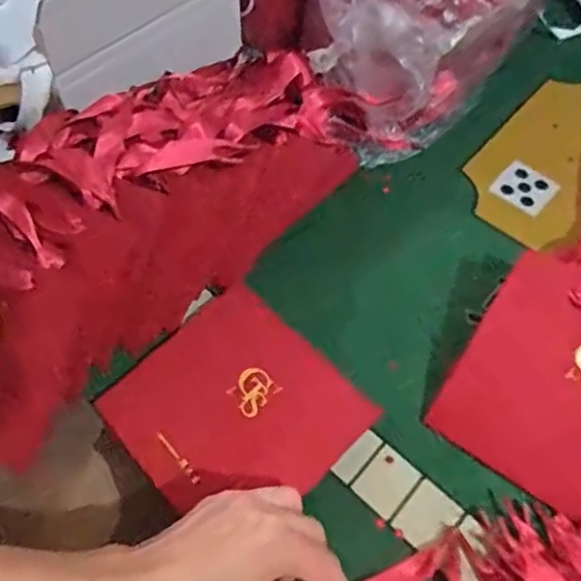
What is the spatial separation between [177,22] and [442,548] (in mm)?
428

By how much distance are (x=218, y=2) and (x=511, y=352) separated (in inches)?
14.00

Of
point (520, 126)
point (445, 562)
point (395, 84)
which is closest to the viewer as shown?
point (445, 562)

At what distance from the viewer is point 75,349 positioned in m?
0.45

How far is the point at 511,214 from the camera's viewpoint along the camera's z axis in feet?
1.78

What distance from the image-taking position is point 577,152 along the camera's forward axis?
1.885 ft

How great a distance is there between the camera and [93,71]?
0.47 m

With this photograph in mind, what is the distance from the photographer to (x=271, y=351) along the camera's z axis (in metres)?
0.45

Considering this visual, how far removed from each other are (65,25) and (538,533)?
46.2 centimetres

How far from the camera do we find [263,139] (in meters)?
0.48

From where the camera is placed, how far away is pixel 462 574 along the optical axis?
0.41 metres

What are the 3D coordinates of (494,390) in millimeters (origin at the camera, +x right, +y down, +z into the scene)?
(132, 64, 442)

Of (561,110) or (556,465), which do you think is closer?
(556,465)

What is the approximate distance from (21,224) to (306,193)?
230 mm

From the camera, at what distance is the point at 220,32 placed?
532mm

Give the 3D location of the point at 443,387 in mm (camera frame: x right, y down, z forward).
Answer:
(101, 64, 449)

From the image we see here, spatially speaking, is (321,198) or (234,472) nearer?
(234,472)

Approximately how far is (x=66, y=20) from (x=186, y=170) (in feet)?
0.47

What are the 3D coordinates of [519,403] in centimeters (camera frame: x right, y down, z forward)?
(14.6, 7.1, 43.8)

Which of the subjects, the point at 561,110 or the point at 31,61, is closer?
the point at 31,61

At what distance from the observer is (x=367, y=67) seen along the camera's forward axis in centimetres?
51.5

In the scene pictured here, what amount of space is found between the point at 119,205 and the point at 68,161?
5.0 centimetres

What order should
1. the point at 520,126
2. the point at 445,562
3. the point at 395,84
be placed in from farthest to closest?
1. the point at 520,126
2. the point at 395,84
3. the point at 445,562
